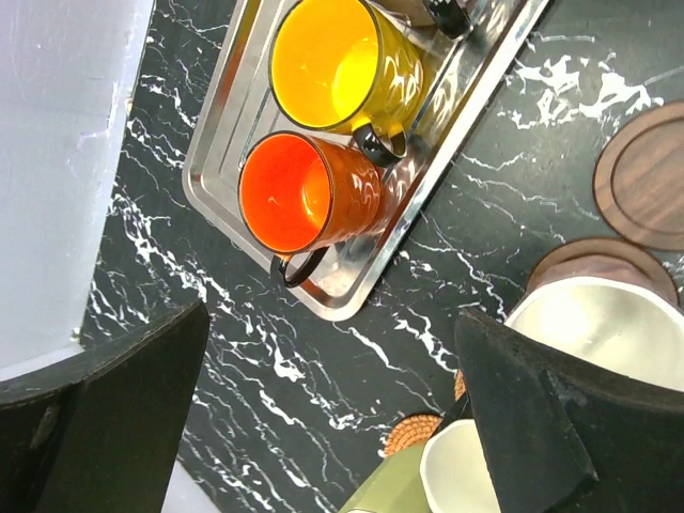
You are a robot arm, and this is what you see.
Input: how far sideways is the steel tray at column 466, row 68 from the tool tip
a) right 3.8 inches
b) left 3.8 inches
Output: a) right 3.8 inches
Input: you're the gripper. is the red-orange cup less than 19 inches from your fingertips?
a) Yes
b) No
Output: a) Yes
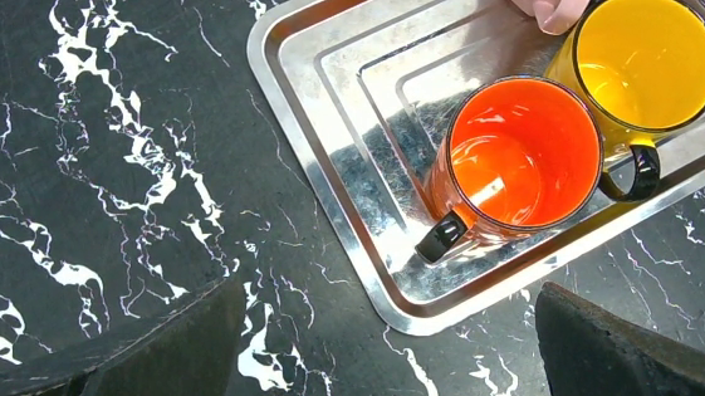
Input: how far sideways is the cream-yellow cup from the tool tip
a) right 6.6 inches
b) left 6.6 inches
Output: a) right 6.6 inches
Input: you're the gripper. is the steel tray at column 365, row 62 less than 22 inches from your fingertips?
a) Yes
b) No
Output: a) Yes
